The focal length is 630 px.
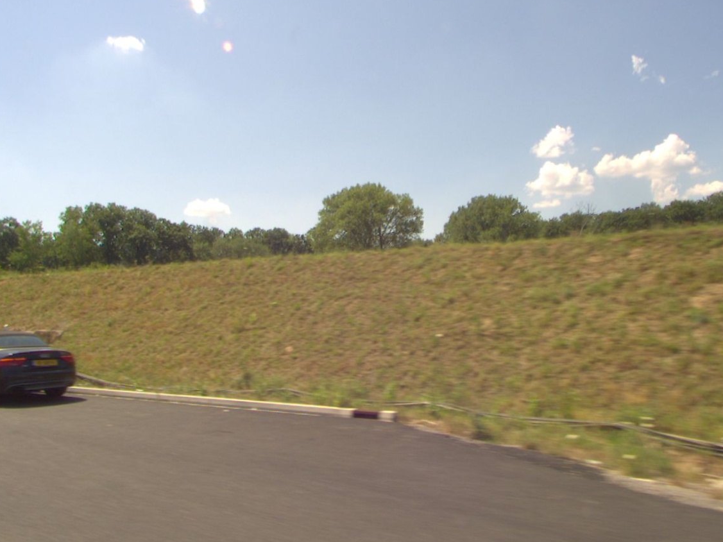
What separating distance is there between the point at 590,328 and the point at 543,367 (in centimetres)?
115

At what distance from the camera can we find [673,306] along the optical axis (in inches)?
422

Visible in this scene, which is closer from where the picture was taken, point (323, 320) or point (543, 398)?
point (543, 398)

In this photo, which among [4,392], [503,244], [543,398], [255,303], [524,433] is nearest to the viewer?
[524,433]

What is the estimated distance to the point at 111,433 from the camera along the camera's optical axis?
8672mm

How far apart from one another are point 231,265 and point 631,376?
12.8m

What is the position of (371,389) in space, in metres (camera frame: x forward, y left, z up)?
(11.82, -0.18, -2.16)

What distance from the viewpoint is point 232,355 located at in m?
14.5

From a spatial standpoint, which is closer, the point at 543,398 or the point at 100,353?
the point at 543,398

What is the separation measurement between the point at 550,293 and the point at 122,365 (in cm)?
1055

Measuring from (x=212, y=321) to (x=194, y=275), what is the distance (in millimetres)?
3745

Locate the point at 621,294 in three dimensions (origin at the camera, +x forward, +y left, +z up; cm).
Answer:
(1162, -476, -42)

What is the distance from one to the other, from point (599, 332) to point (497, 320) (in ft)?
6.45

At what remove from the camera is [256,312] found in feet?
51.9

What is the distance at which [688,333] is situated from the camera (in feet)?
33.0

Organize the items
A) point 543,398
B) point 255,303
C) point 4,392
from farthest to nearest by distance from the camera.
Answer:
point 255,303 → point 4,392 → point 543,398

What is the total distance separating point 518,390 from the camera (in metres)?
10.3

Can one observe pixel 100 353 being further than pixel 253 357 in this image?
Yes

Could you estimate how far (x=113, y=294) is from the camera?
20.8 meters

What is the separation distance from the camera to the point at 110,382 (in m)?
14.6

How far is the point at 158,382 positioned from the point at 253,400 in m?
3.69

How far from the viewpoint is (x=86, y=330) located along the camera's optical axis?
18998 mm

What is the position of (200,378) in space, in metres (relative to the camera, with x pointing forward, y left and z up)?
(13.91, 3.61, -2.32)
